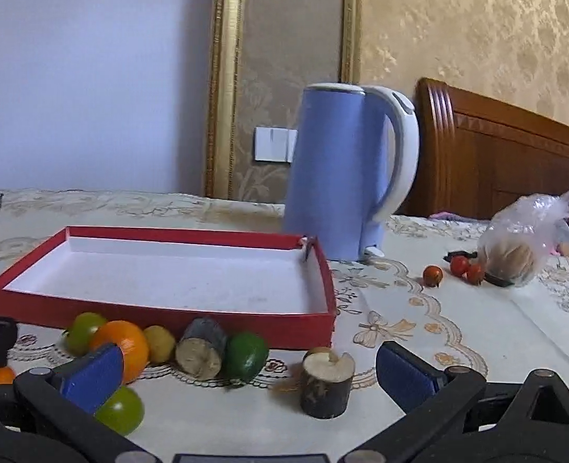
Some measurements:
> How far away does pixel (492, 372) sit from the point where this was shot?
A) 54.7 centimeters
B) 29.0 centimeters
B
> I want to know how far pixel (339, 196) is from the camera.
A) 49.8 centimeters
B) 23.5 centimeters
A
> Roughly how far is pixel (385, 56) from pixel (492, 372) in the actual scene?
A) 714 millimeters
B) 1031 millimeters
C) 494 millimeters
B
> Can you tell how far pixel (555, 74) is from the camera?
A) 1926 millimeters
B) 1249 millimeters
B
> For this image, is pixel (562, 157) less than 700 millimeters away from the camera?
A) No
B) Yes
A
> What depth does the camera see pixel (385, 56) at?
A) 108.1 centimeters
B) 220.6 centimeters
A
